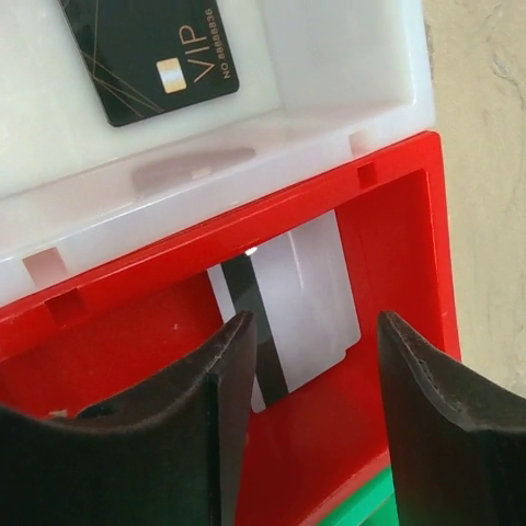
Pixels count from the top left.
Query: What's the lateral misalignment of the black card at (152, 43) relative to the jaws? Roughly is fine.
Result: It's 6 cm left.
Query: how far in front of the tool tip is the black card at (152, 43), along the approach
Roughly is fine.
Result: Estimated 9 cm.
